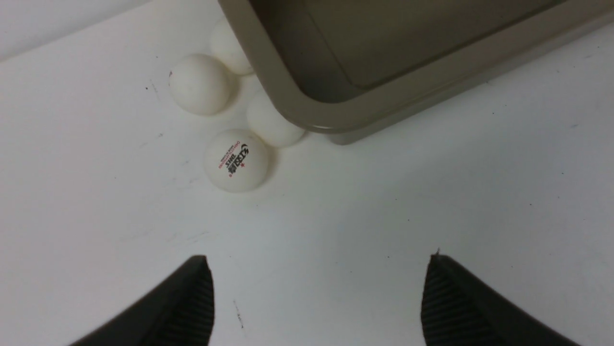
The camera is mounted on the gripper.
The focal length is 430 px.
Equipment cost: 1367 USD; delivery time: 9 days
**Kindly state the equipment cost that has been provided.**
1367 USD

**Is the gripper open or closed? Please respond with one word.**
Open

**Give the depth of the logo at pixel [235, 160] relative to the camera.**
The depth is 10 in.

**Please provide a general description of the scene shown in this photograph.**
Several white balls, one of which bears printed markings, rest on a pale, lightly scratched surface beside a grey-brown open container. The container extends beyond the top edge of the view. Two dark gripper fingers are visible at the bottom of the image.

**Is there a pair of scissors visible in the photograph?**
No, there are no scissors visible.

